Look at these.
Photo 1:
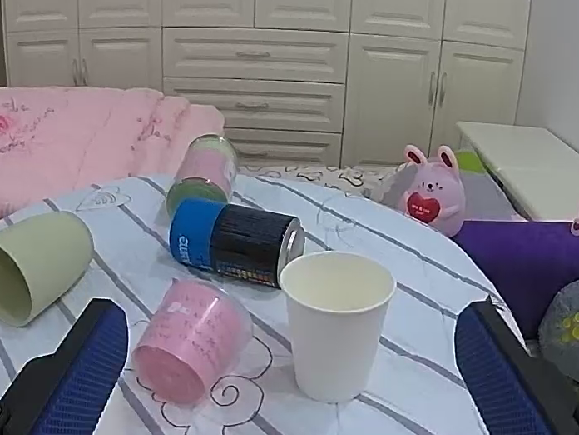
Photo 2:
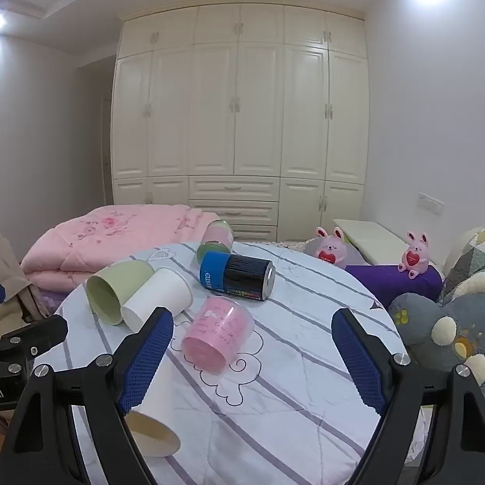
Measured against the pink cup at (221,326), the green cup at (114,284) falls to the left in the image.
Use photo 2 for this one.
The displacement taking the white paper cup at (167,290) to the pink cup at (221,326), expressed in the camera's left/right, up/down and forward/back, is 8 cm to the right, 3 cm down and 6 cm back.
